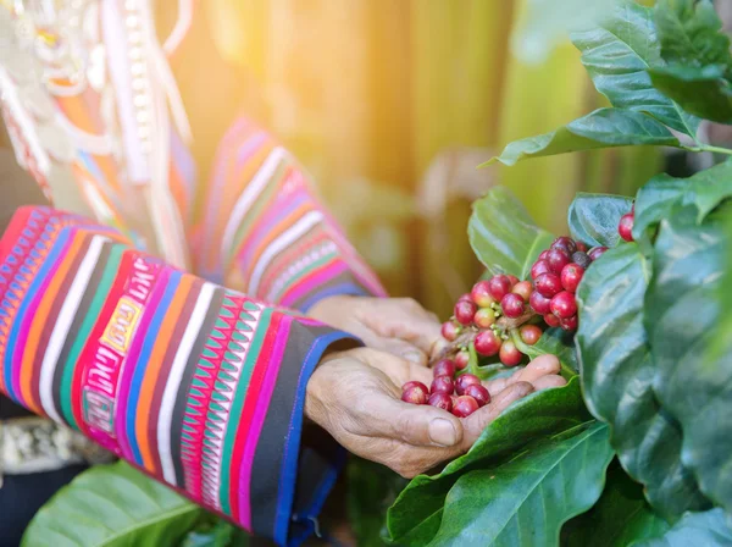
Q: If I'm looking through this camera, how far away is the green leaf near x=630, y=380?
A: About 62.7 cm.
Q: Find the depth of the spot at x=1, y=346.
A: Roughly 84.5 cm from the viewpoint.
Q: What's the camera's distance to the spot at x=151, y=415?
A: Looks like 80.8 cm.
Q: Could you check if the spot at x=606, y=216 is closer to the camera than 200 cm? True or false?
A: true
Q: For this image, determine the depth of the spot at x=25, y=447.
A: Depth: 93.1 cm.
